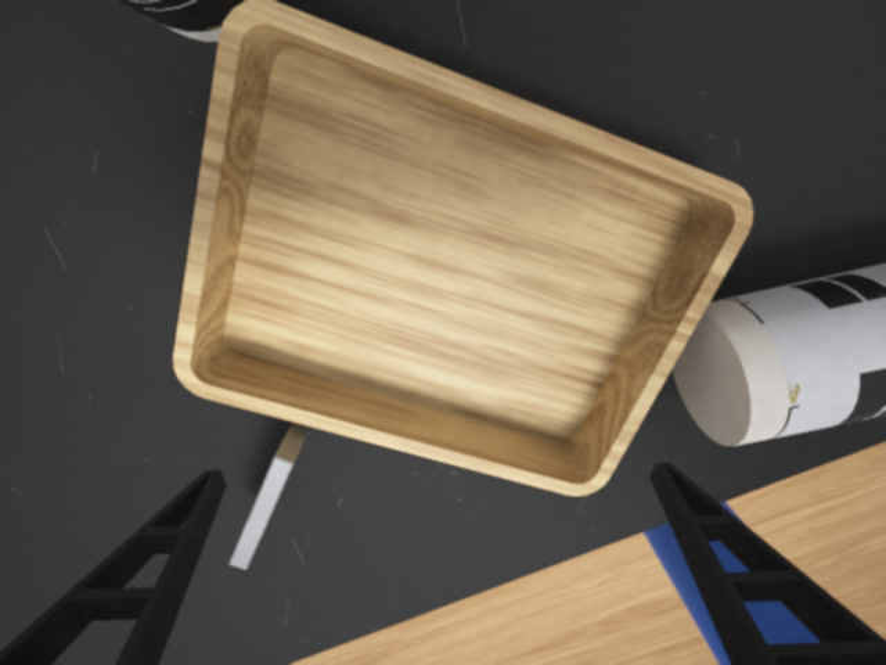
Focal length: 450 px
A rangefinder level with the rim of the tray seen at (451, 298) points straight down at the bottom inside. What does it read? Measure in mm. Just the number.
33
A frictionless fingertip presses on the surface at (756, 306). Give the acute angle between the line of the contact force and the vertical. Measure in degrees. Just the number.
80
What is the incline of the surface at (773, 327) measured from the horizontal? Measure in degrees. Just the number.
56
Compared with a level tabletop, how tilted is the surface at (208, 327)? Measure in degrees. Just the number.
90
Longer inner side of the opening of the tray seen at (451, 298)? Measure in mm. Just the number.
195
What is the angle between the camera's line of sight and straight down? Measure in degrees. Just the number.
21
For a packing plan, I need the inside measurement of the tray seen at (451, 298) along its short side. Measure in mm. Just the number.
142
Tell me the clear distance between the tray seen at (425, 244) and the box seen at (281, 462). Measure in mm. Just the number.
18
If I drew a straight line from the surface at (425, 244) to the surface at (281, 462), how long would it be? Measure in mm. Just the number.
121
